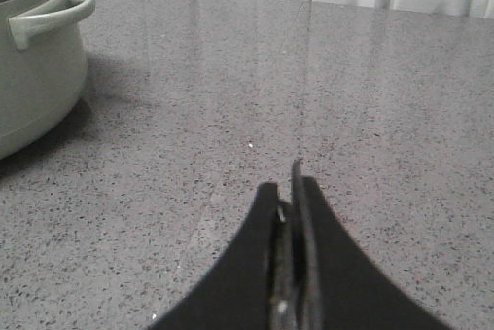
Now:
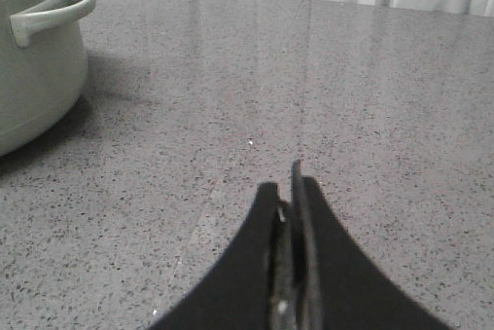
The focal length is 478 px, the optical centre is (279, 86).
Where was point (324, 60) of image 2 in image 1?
[324, 63]
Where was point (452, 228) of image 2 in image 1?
[453, 231]
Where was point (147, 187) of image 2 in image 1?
[146, 190]
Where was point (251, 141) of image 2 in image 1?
[251, 144]
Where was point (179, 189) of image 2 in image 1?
[178, 192]
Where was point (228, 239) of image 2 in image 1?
[227, 243]
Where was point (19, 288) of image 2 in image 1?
[18, 292]
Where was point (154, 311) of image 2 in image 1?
[153, 316]
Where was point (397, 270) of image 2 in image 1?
[397, 273]
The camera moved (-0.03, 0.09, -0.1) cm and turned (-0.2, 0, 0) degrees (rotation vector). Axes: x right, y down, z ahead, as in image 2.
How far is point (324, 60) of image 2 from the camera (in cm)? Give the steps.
In image 1: (324, 63)
Lens distortion: small
Corrected for the turn = (324, 63) rotated by (0.2, 0, 0) degrees = (324, 61)
Disparity in y = 61 - 60 = 1 px, too small to triangulate
Depth ≈ 57.9 cm
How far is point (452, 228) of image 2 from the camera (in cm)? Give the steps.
In image 1: (453, 231)
Lens distortion: small
Corrected for the turn = (453, 231) rotated by (0.2, 0, 0) degrees = (453, 229)
Disparity in x = 453 - 452 = 1 px, too small to triangulate
Depth ≈ 34.7 cm
